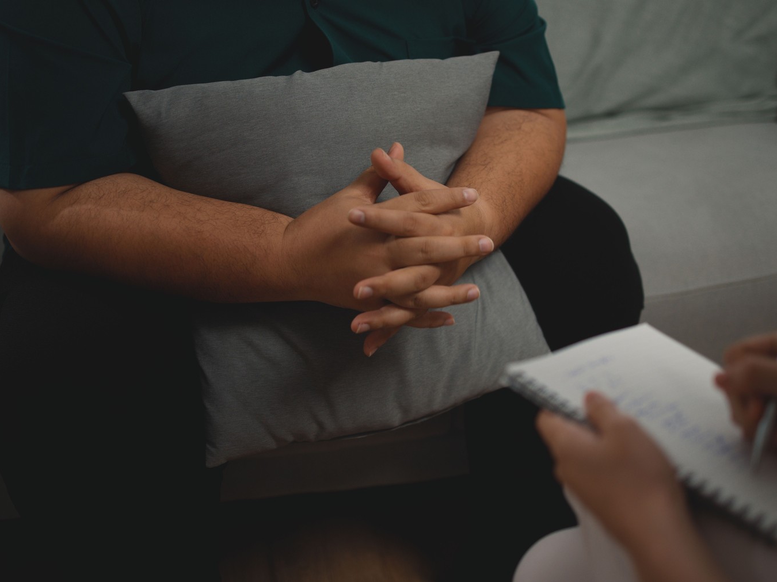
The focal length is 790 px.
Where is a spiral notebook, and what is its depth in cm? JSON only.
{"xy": [688, 426], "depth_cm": 48.3}
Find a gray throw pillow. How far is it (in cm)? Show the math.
Pixel: (295, 176)
Edge pixels: (305, 73), (358, 431)
Apparent size = √((358 - 305)² + (431 - 73)²) = 362 px
Actual size ≈ 36.1 cm
Distance = focal length × actual size / apparent size = 790 × 36.1 / 362 = 78.8 cm
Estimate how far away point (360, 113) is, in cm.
79.6
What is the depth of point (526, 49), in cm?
100.1
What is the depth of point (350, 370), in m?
0.787
